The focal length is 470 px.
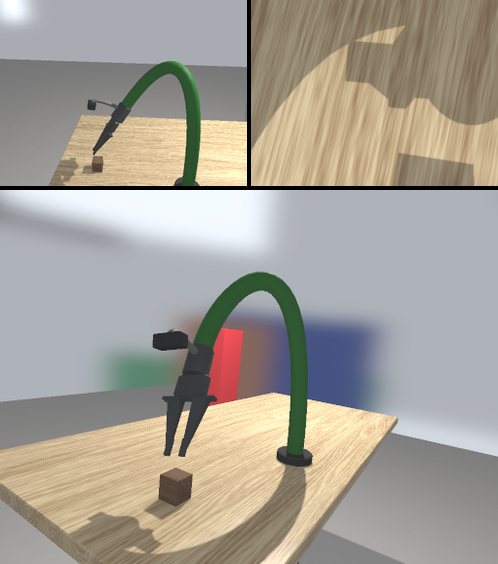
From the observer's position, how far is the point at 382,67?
0.28 metres

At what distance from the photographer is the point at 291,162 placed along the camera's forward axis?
0.909 feet

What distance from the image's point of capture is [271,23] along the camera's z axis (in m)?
0.31

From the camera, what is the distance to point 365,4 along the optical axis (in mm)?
298

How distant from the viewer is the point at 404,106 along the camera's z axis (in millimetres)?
274

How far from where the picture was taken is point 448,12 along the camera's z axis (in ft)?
0.94

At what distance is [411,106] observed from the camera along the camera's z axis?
0.897 ft

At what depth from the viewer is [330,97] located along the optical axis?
11.20 inches
